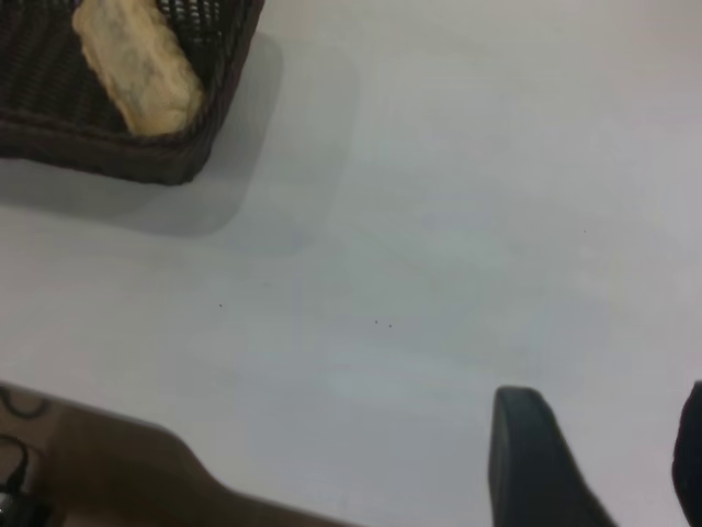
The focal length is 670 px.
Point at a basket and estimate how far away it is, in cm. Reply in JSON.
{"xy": [110, 153], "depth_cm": 39.9}
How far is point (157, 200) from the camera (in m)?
0.482
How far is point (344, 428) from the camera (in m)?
0.418
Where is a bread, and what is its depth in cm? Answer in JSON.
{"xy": [136, 65], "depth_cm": 46.1}
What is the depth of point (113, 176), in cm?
47.5
